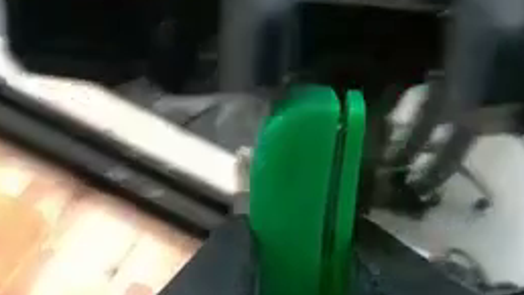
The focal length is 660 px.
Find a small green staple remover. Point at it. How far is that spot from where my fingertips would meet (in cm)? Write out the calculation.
Where the fingertips would meet: pixel (299, 261), depth ≈ 11.0 cm
Small green staple remover: pixel (307, 214), depth ≈ 9.4 cm
Forward = object depth - fingertip depth = 9.4 - 11.0 = -1.6 cm
Right of the fingertips ≈ 0.0 cm
Down from the fingertips ≈ -0.9 cm
Straight-line distance = sqrt(forward^2 + right^2 + down^2) = sqrt((-1.6)^2 + 0.0^2 + (-0.9)^2) = 1.8 cm
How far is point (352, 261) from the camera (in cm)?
9.1
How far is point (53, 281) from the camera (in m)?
0.495
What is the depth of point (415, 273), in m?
0.084
